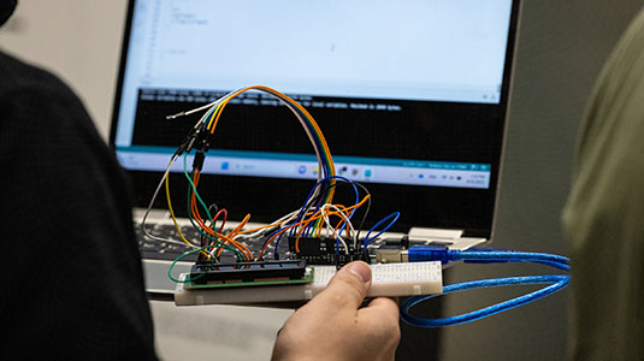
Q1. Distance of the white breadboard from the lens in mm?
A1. Roughly 577 mm.

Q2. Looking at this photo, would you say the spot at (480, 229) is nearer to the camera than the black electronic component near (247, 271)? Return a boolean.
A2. False

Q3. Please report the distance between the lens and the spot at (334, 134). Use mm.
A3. Roughly 818 mm.

